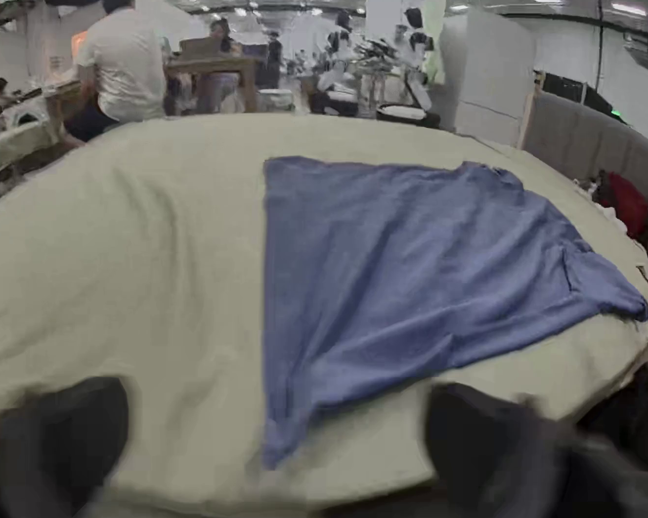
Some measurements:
<question>Tell me the distance from the viewpoint to the spot at column 319, row 309. A rough figure will do. Reply in plain English.</question>
<answer>The distance between the lens and the spot at column 319, row 309 is 23 cm.</answer>
<question>Give the depth of the spot at column 262, row 445 relative to the camera. A rough figure will do. Reply in plain English.</question>
<answer>The camera sees the spot at column 262, row 445 at a depth of 14 cm.</answer>
<question>Please compute the straight-line distance between the spot at column 212, row 146 and the spot at column 222, row 485. A rough figure will do. Reply in plain English.</question>
<answer>The direct distance between the spot at column 212, row 146 and the spot at column 222, row 485 works out to 66 cm.</answer>
<question>From the viewpoint of this shot, is the spot at column 227, row 290 under 40 cm away? Answer yes or no.</question>
<answer>yes</answer>
